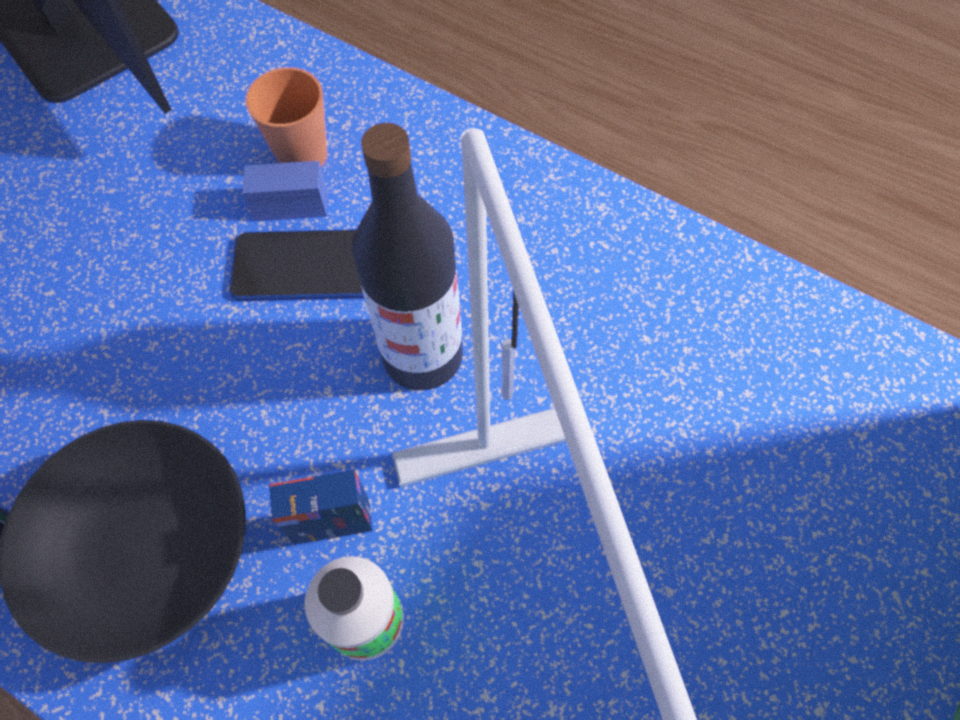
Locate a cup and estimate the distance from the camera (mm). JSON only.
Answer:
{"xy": [289, 105], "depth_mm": 884}

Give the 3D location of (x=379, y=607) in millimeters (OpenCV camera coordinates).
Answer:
(-71, 176, 615)

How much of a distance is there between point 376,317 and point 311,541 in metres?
0.20

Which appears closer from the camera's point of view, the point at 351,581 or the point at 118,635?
the point at 351,581

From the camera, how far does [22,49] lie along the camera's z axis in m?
0.97

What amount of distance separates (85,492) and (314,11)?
1680 mm

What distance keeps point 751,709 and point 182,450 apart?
1.670ft

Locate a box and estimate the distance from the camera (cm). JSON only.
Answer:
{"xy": [321, 507], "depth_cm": 66.2}

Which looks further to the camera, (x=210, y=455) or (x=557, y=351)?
(x=210, y=455)

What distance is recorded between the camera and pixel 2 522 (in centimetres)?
70.4

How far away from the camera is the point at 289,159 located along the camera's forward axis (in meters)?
0.87

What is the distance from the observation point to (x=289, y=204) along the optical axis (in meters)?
0.86

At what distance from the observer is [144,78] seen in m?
0.80

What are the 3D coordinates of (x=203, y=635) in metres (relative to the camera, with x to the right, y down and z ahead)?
(-0.224, 0.224, 0.704)

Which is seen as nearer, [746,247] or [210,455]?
[210,455]

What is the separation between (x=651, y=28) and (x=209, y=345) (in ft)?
5.31

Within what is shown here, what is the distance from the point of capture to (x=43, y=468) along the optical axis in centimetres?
71.4

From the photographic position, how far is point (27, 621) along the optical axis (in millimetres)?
666

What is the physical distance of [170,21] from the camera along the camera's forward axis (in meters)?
0.99
